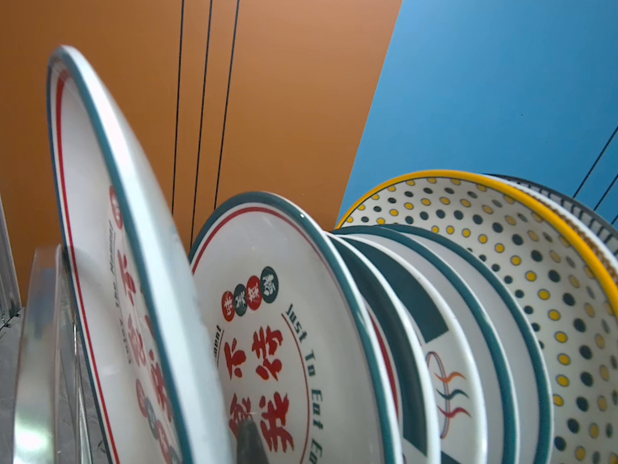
Any idea how far pixel (25, 150) is from pixel (86, 328) in mm? A rough figure will do. -> 504
What distance is pixel (125, 11) from the camera at in mm? A rough figure will do. -> 424
Please report the distance between the lens and pixel (531, 89). Answer in mm. A rough figure will do. -> 531
